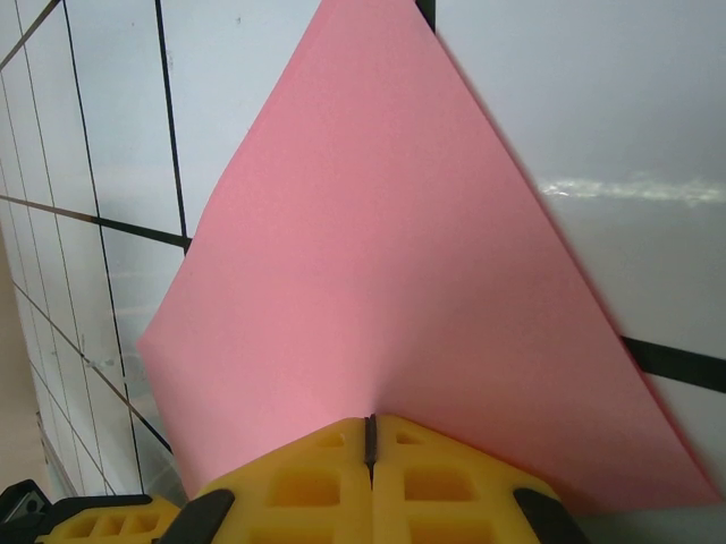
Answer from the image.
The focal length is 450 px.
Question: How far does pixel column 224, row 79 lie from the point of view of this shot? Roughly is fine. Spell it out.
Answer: Eleven centimetres.

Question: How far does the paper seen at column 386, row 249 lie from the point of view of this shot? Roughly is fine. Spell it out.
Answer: Eight centimetres.

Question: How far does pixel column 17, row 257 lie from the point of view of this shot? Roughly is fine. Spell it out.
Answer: Forty-six centimetres.

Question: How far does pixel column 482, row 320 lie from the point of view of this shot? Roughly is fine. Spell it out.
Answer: Seven centimetres.

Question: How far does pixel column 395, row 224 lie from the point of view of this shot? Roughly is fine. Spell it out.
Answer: Eight centimetres.

